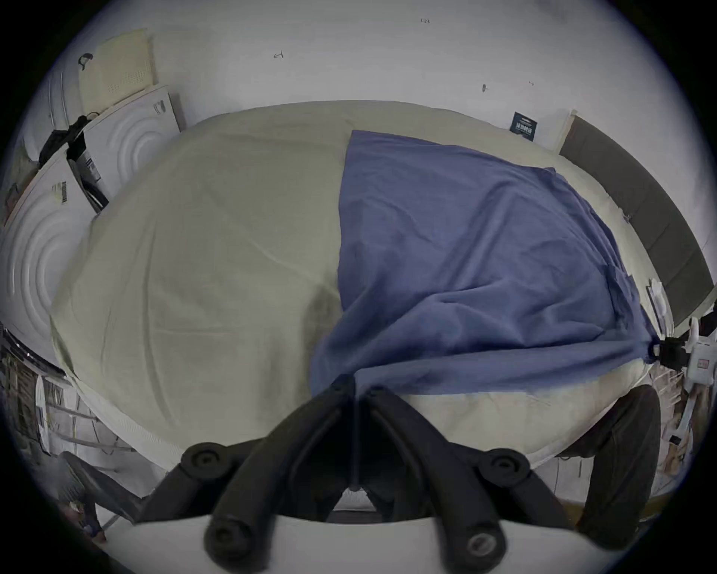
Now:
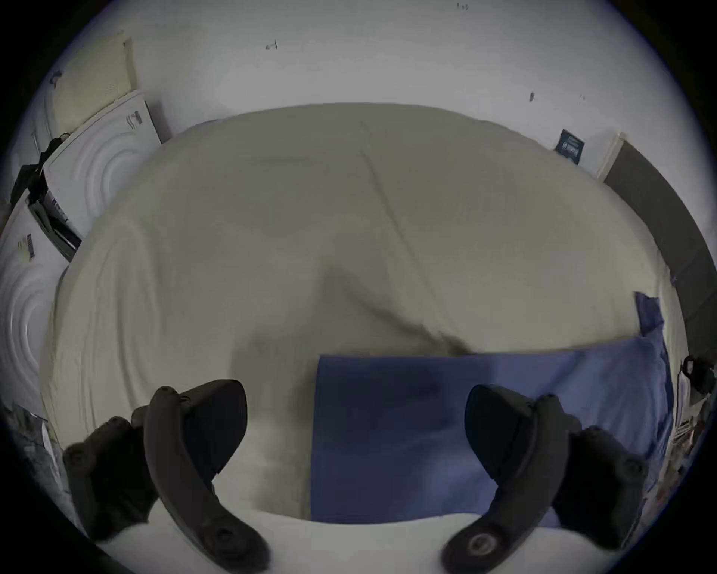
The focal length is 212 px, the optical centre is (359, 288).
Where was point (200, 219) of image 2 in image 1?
[261, 145]
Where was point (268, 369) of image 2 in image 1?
[311, 169]
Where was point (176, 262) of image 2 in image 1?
[251, 157]
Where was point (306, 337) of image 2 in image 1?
[327, 162]
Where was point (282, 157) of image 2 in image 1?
[303, 125]
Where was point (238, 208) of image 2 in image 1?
[285, 140]
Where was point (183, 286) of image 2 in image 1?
[260, 160]
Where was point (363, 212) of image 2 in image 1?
[349, 138]
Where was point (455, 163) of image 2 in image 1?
[402, 126]
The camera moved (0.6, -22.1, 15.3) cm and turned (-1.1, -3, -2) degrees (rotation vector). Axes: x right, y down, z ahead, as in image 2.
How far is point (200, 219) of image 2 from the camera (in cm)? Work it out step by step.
In image 1: (261, 145)
Lens distortion: too large to triangulate
Depth ≈ 18.0 cm
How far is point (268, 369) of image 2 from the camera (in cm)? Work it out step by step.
In image 1: (311, 169)
Lens distortion: too large to triangulate
Depth ≈ 11.0 cm
